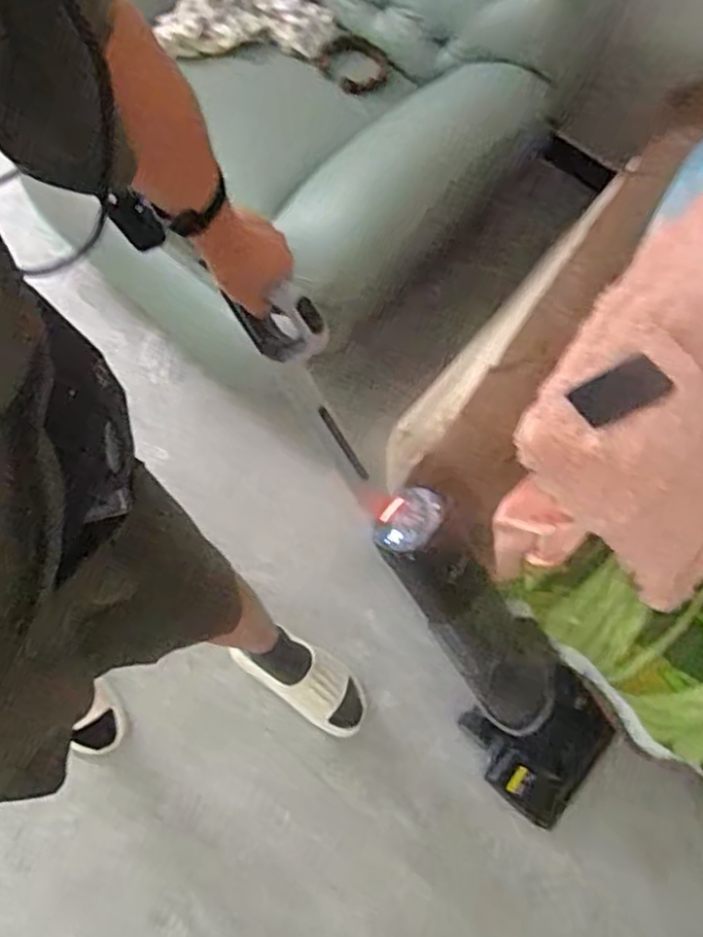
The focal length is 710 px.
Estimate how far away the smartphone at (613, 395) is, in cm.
113.9
